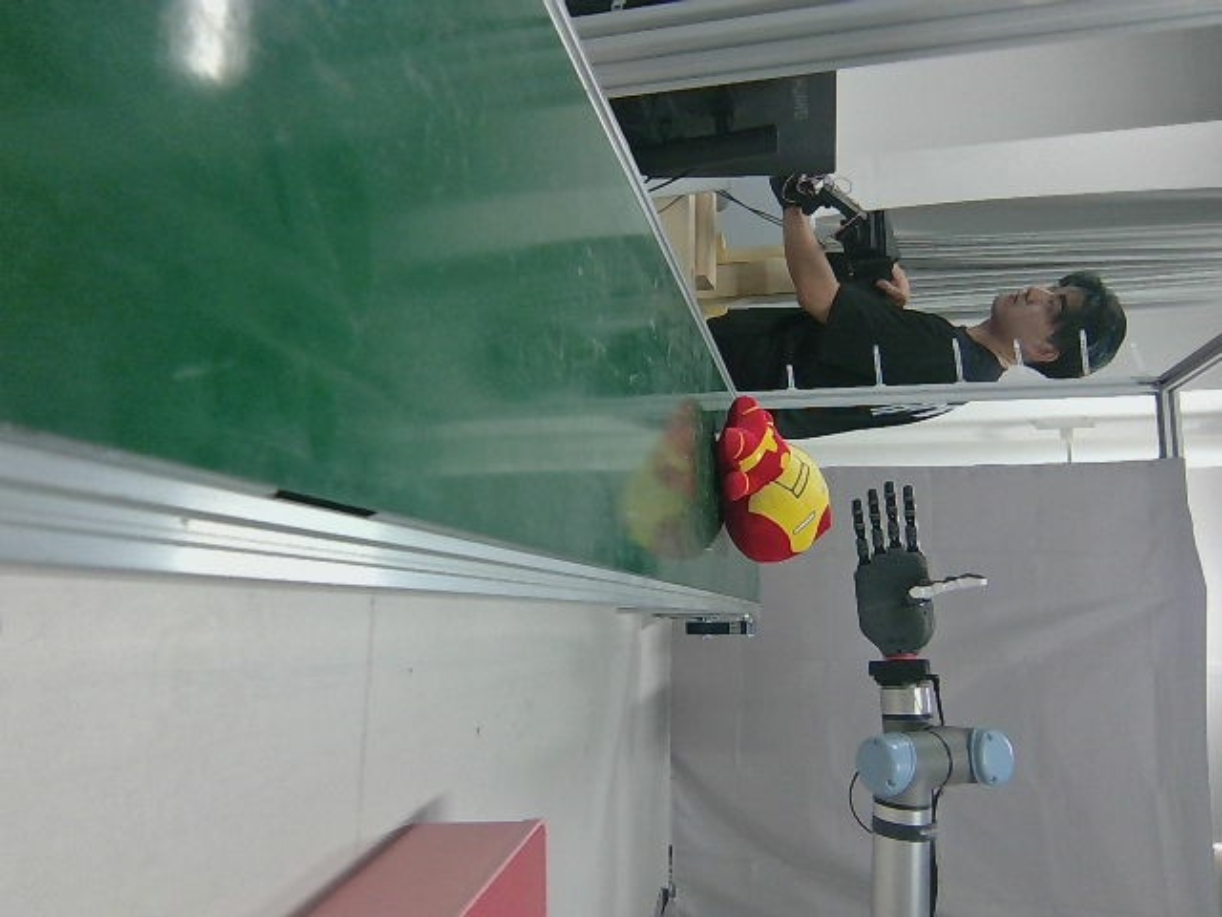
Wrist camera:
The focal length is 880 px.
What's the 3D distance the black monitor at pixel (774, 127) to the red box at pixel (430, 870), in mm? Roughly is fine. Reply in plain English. ~1002 mm
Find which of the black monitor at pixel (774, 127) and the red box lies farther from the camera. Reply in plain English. The black monitor is the farther one.
